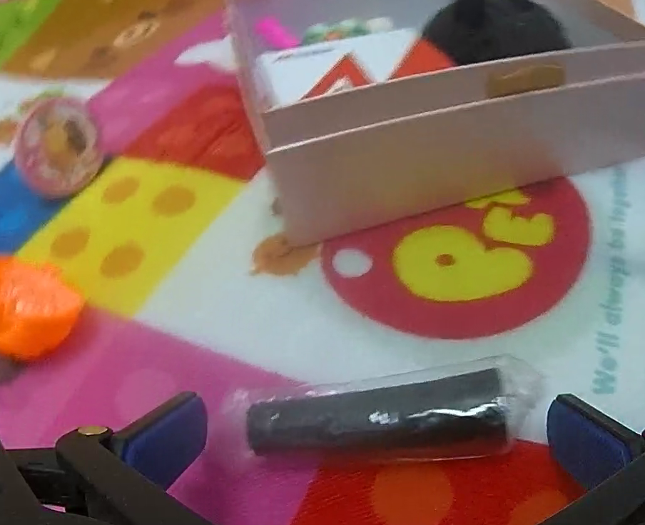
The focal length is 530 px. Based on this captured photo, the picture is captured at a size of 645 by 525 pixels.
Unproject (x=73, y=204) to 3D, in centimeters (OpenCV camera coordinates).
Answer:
(-14.1, -3.2, 27.5)

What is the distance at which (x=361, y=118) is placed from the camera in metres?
0.196

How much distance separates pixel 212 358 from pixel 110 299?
6.2 cm

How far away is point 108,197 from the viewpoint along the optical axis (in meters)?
0.273

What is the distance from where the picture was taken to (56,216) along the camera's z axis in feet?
0.883

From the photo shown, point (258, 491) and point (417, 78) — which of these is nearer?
point (258, 491)

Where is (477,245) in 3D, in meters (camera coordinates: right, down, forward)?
(0.064, -0.007, 0.213)

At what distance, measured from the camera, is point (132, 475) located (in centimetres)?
8.1

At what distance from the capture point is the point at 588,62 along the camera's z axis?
19.9 cm

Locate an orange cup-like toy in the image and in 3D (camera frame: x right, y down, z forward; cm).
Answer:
(16, 304), at (-12.8, 1.7, 19.5)

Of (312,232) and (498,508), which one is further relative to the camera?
(312,232)

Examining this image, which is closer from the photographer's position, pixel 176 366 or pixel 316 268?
pixel 176 366

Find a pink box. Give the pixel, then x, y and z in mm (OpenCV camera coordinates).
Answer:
(444, 132), at (48, -52, 206)

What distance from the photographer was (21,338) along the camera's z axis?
187 mm

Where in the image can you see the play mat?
(145,225)

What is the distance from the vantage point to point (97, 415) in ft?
0.573

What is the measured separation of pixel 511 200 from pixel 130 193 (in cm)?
19.4

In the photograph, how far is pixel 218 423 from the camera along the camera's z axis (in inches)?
6.65

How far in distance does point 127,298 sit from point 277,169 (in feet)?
0.277

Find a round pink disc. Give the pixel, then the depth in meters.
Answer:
(60, 148), 0.268 meters

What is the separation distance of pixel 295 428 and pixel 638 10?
19.43 inches

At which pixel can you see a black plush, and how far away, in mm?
(494, 26), 232 mm
